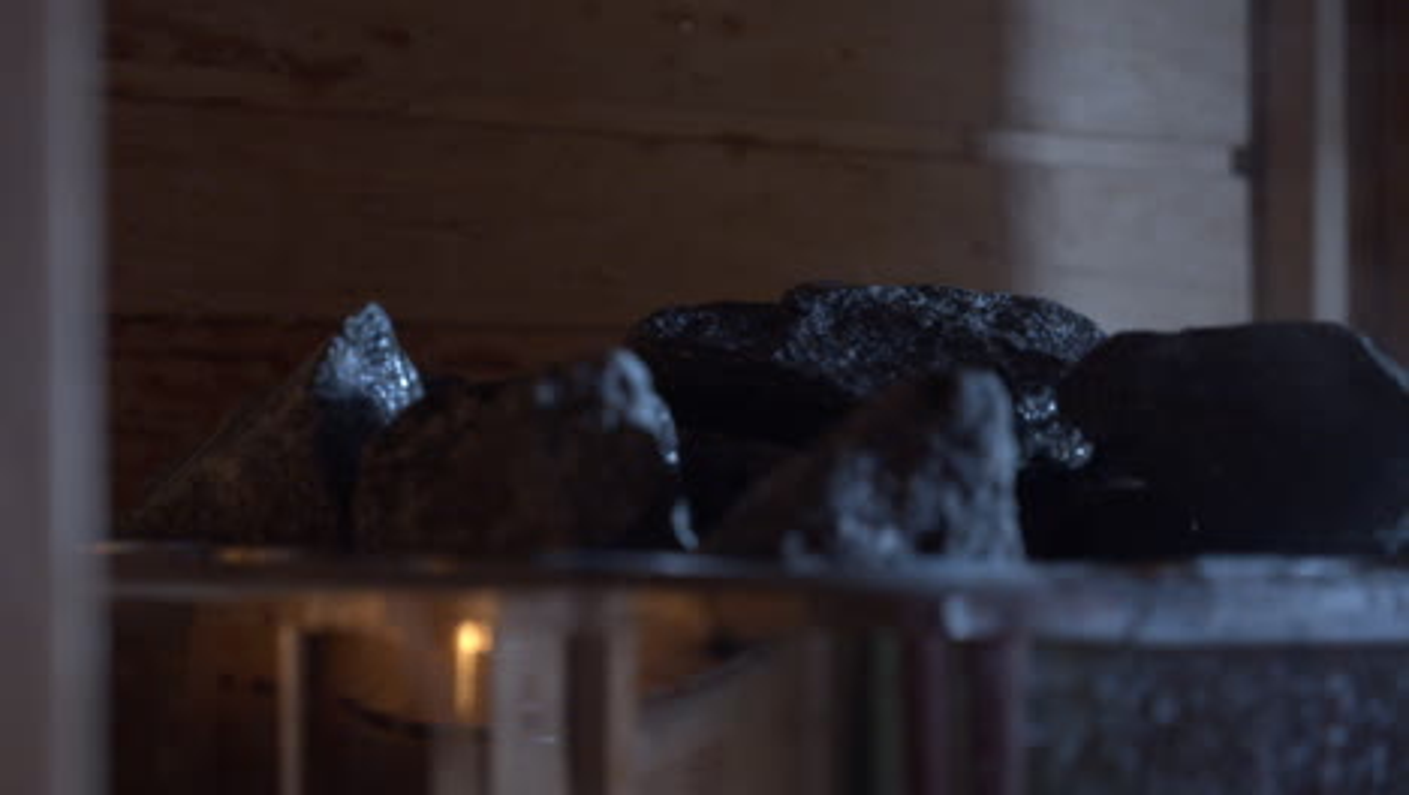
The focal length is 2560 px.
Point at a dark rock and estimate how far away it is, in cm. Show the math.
Position in the image: (859, 356)
Opposite edges: (642, 356), (1100, 338)
Apparent span = sqrt((1100 - 642)^2 + (356 - 338)^2) = 458 px
True span: about 16.4 cm
Distance = focal length * true span / apparent span = 2560 * 16.4 / 458 = 91.7 cm
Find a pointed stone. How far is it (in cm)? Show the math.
Position in the image: (290, 450)
Opposite edges: (130, 537), (404, 353)
Apparent span = sqrt((404 - 130)^2 + (537 - 353)^2) = 330 px
True span: about 10.7 cm
Distance = focal length * true span / apparent span = 2560 * 10.7 / 330 = 83.0 cm
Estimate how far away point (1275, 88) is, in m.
1.253
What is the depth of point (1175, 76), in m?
1.234
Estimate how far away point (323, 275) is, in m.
1.073
